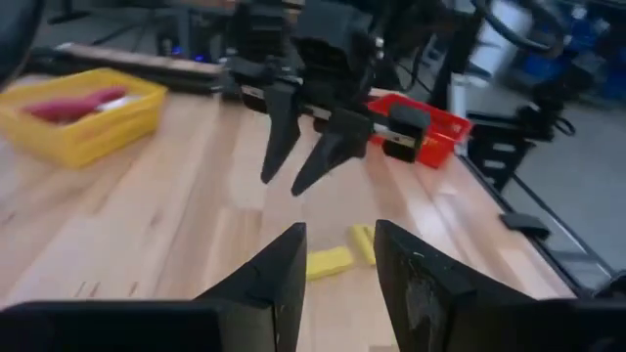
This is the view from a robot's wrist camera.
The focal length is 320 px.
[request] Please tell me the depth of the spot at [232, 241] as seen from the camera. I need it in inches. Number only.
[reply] 12.1
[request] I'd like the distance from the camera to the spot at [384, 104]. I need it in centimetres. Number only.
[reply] 57.4
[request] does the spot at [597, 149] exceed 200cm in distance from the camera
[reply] yes
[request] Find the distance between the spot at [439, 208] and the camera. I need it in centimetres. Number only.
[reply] 41.2
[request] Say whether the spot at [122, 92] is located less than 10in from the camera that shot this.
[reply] no
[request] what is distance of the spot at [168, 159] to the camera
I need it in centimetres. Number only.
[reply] 39.8
